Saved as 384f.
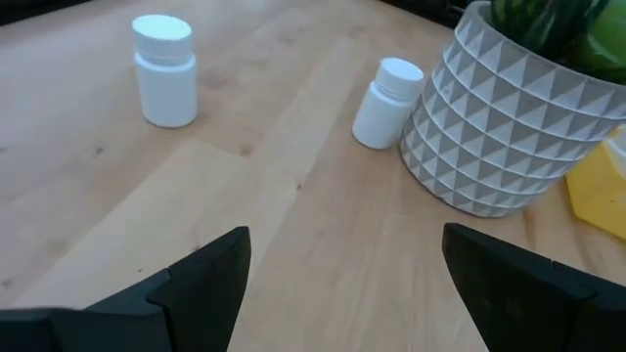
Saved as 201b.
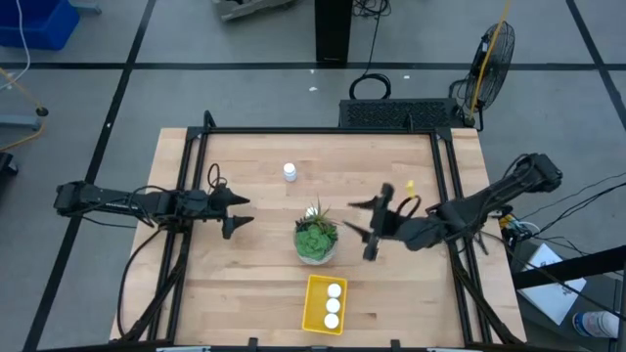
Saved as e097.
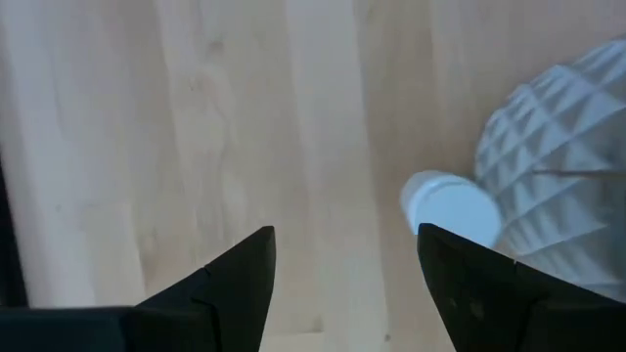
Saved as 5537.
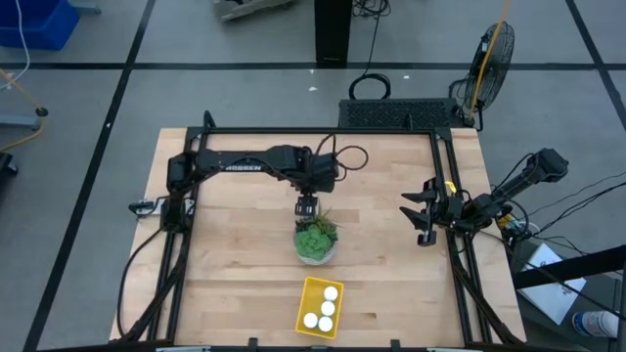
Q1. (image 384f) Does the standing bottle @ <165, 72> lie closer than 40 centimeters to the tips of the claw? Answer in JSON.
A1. {"result": true}

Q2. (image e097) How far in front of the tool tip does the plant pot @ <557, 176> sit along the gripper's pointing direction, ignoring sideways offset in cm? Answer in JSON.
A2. {"result_cm": 0.9}

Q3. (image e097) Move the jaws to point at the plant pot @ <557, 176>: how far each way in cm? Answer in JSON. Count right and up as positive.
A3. {"right_cm": 7.6, "up_cm": 1.8}

